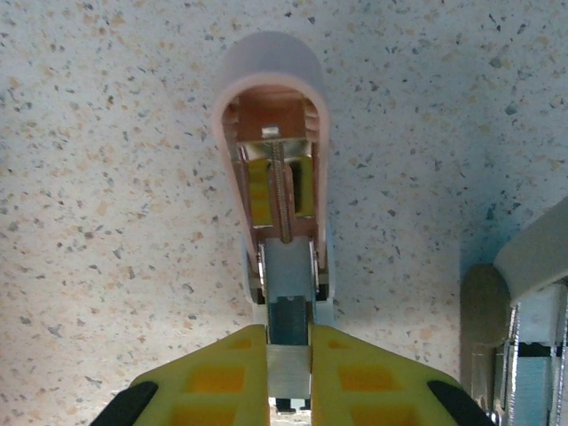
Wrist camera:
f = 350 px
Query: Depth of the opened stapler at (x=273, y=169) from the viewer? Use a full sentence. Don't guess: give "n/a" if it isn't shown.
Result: The opened stapler at (x=273, y=169) appears at a camera distance of 8.1 cm.
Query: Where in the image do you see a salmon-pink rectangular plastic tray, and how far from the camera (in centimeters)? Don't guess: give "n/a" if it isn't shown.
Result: n/a
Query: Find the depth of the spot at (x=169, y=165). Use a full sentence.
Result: The distance from the camera to the spot at (x=169, y=165) is 12.5 cm.
